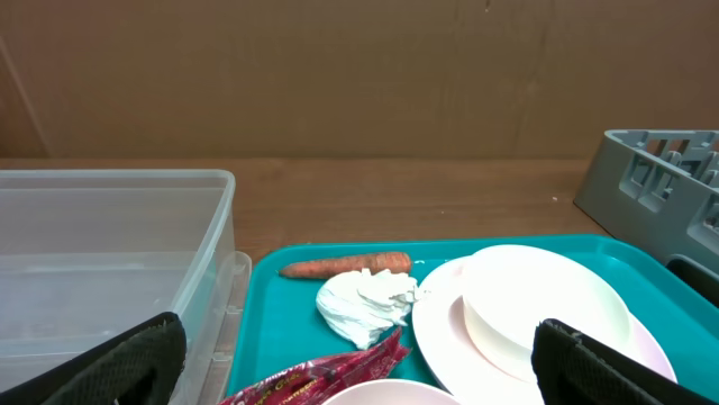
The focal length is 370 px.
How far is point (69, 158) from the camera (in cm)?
58.8
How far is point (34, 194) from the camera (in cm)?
31.8
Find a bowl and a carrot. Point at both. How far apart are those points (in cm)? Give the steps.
Bowl: pixel (528, 286), depth ≈ 28.7 cm
Carrot: pixel (318, 269), depth ≈ 34.9 cm
Difference in the image plane ≈ 17.3 cm
Depth difference = 34.9 - 28.7 = 6.2 cm
Straight-line distance = sqrt(difference in the image plane^2 + depth difference^2) = sqrt(17.3^2 + 6.2^2) = 18.4 cm
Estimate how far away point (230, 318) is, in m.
0.308
